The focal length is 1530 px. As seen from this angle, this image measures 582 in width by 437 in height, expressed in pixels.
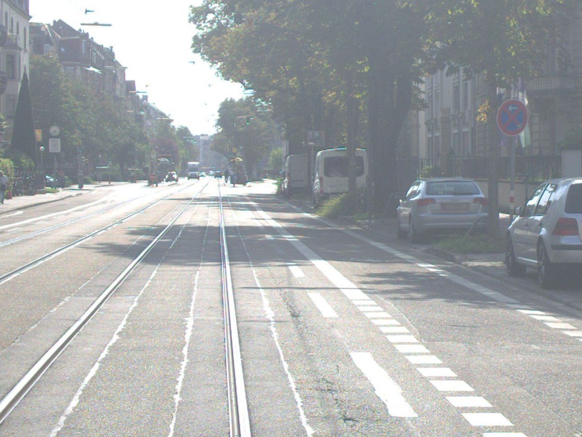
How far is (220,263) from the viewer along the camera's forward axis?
23640mm

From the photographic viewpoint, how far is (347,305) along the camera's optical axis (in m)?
16.7

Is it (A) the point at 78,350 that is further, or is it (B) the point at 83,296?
(B) the point at 83,296

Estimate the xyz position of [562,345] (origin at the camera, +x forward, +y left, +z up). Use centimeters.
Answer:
(1325, -236, -109)

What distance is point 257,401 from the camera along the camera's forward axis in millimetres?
9853

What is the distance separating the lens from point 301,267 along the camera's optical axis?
22.7 metres

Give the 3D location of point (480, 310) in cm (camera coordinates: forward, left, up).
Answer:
(1627, -201, -97)

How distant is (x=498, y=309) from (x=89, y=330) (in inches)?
180

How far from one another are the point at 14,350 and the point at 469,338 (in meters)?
4.03

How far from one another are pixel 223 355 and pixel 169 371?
989 mm

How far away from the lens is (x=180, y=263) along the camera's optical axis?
77.4 feet

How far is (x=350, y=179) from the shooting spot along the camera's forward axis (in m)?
60.1

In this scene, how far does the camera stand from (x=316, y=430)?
8.94m

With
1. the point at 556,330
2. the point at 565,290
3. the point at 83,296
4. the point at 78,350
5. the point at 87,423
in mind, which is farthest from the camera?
the point at 565,290

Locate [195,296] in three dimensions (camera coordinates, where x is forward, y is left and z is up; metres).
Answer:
(17.76, 1.10, -0.90)

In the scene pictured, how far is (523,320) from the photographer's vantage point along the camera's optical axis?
15380 millimetres

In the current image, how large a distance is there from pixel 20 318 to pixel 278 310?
2.67 meters

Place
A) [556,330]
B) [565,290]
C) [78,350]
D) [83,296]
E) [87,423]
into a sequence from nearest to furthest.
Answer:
[87,423] < [78,350] < [556,330] < [83,296] < [565,290]

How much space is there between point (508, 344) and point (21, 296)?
6595 mm

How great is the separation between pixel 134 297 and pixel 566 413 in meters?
8.74

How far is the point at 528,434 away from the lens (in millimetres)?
8953

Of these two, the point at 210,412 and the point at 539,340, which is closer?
the point at 210,412
